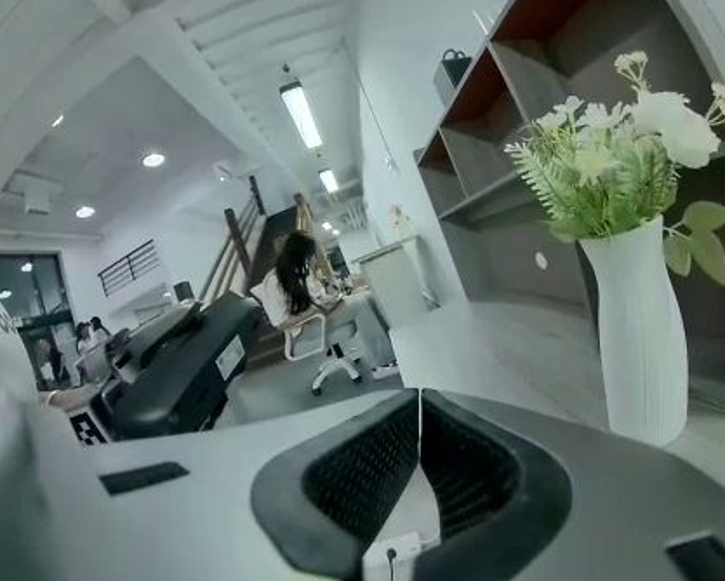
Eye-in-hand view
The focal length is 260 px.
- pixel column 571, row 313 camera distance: 18.8 inches
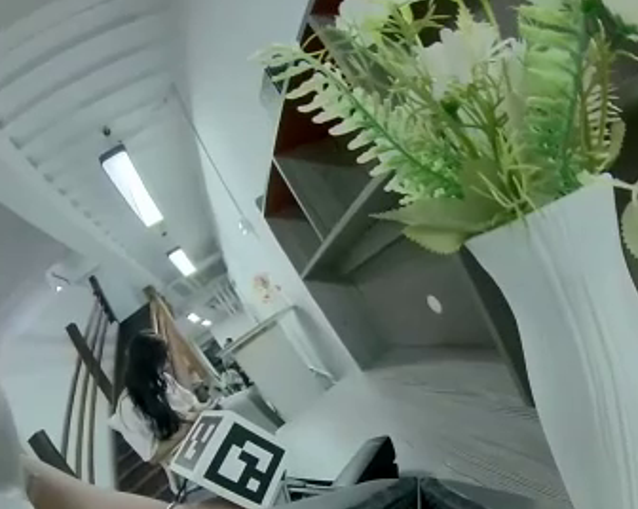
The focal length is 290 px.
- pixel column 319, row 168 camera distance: 24.2 inches
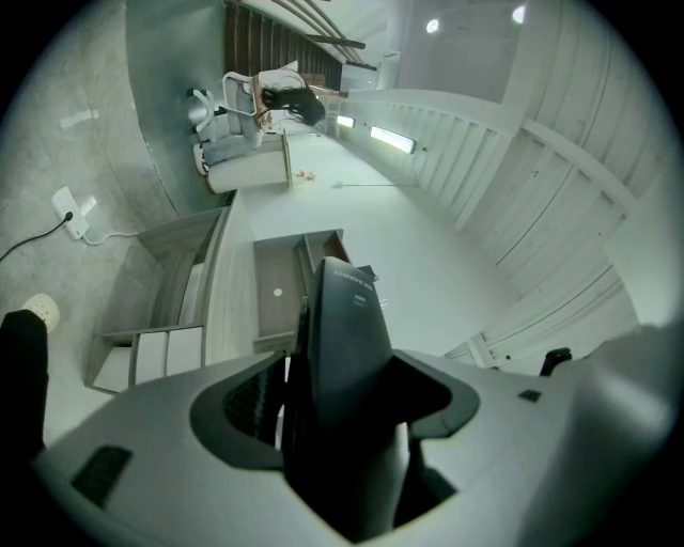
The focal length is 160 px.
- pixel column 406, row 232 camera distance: 54.5 inches
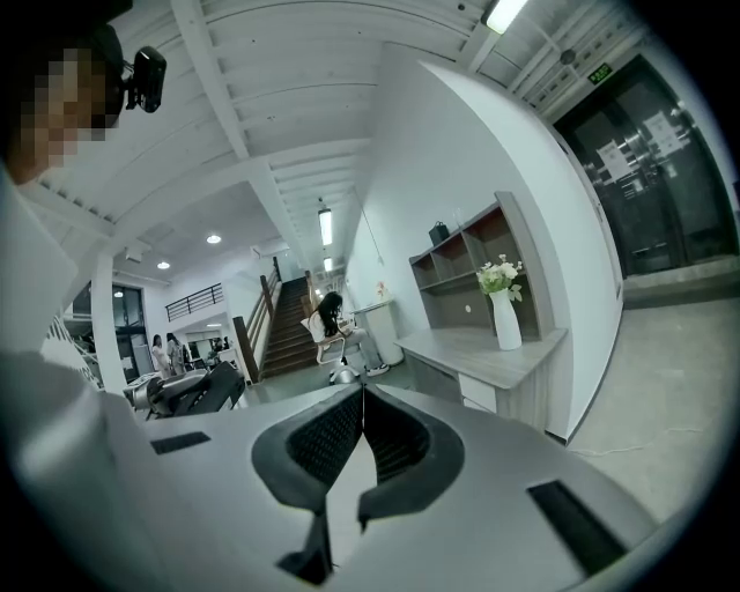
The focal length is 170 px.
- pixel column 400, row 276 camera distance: 77.0 inches
